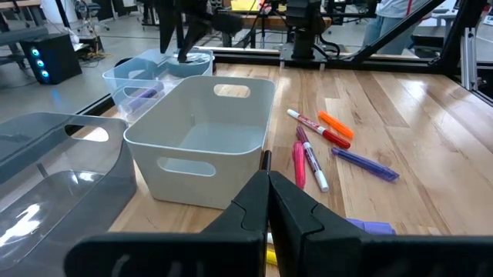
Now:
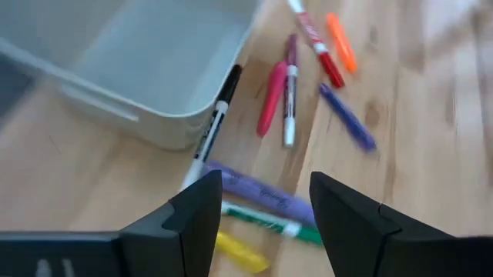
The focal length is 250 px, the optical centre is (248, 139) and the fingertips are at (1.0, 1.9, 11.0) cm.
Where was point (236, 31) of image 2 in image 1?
[260, 128]
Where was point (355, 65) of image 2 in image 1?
[352, 133]
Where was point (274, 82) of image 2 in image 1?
[297, 154]
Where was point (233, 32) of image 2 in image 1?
[258, 130]
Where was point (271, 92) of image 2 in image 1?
[297, 160]
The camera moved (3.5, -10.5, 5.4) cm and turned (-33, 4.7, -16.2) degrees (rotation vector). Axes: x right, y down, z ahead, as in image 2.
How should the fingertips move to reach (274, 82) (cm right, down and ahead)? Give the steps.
Same point in image 1: (297, 154)
Lens distortion: small
Without the rotation = (297, 154) rotated by (33, -4.7, 16.2) degrees = (296, 13)
Shift in y = 13 − 82 = -69 px
Pixels from centre = 13 − 139 = -126 px
Depth = (focal length × move down − pixels from centre × move ahead) / shift = (250 × (-10.5) − (-126) × 5.4) / (-69) = (-2625 − (-680.4)) / (-69) = -1944.6 / (-69) = 28.2 cm
Right of the camera = (x − centre x) × depth / focal length = (274 − 248) × 28.2 / 250 = 2.9 cm
Down from the camera = (y − centre y) × depth / focal length = (82 − 139) × 28.2 / 250 = -6.4 cm
From the fingertips = (right, down, depth) − fingertips = (2.9, -6.4, 28.2) − (1.0, 1.9, 11.0) = (1.9, -8.3, 17.2) cm
Would the fingertips close on that exact spot? no
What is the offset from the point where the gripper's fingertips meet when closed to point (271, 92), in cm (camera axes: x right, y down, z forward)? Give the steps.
Same point in image 1: (297, 160)
Lens distortion: small
Without the rotation = (297, 160) rotated by (33, -4.7, 16.2) degrees = (294, 20)
Shift in y = 20 − 92 = -72 px
Pixels from centre = 20 − 139 = -119 px
Depth = (focal length × move down − pixels from centre × move ahead) / shift = (250 × (-10.5) − (-119) × 5.4) / (-72) = (-2625 − (-642.6)) / (-72) = -1982.4 / (-72) = 27.5 cm
Right of the camera = (x − centre x) × depth / focal length = (271 − 248) × 27.5 / 250 = 2.5 cm
Down from the camera = (y − centre y) × depth / focal length = (92 − 139) × 27.5 / 250 = -5.2 cm
From the fingertips = (right, down, depth) − fingertips = (2.5, -5.2, 27.5) − (1.0, 1.9, 11.0) = (1.5, -7.1, 16.5) cm
Would the fingertips close on that exact spot? no
